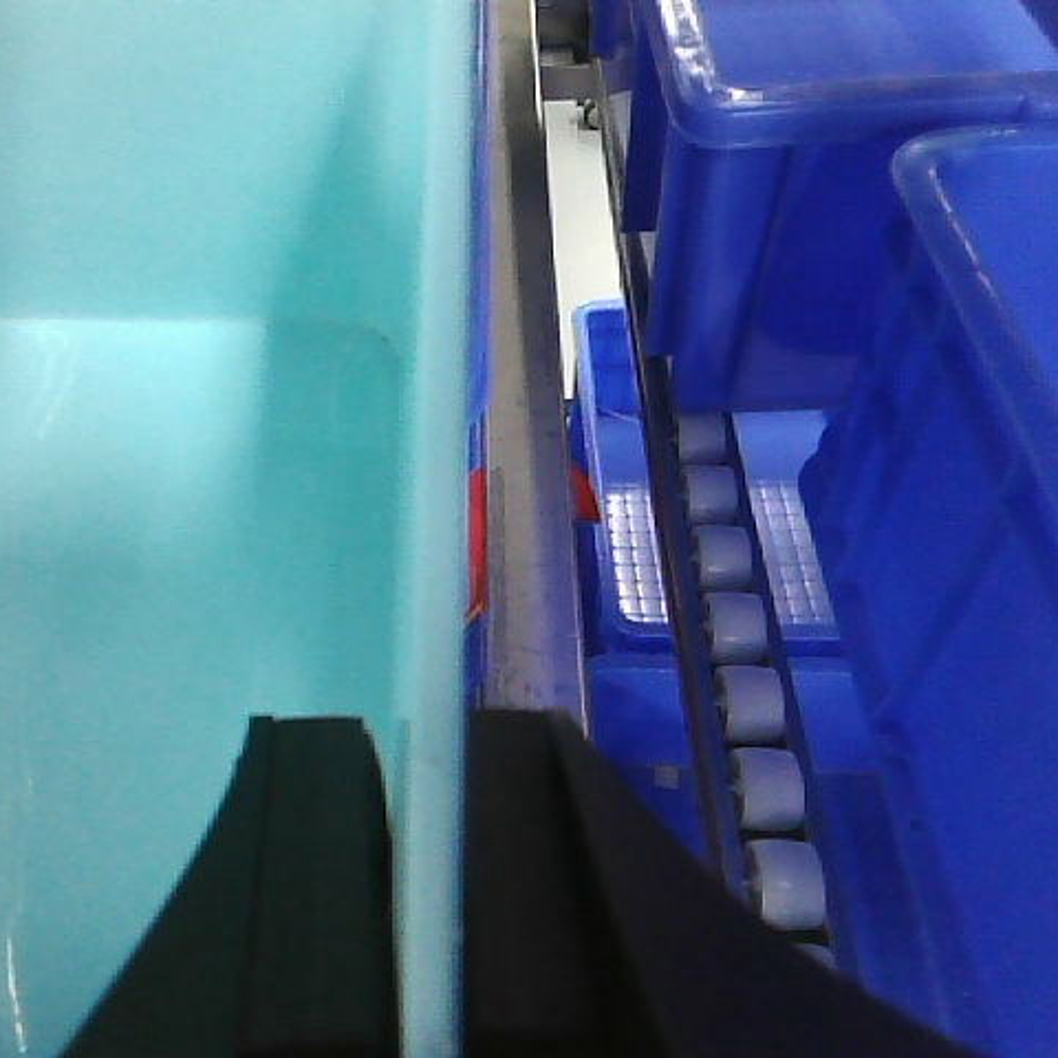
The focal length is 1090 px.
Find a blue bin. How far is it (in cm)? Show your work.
Position in the image: (955, 479)
Opposite edges: (953, 133), (953, 995)
Apparent size = 995 − 133 = 862 px
Actual size ≈ 28.3 cm
Depth = focal length × actual size ÷ apparent size = 1090 × 28.3 ÷ 862 = 35.8 cm
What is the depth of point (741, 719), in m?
0.429
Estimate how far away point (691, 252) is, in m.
0.469
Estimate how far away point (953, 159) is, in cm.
37.0
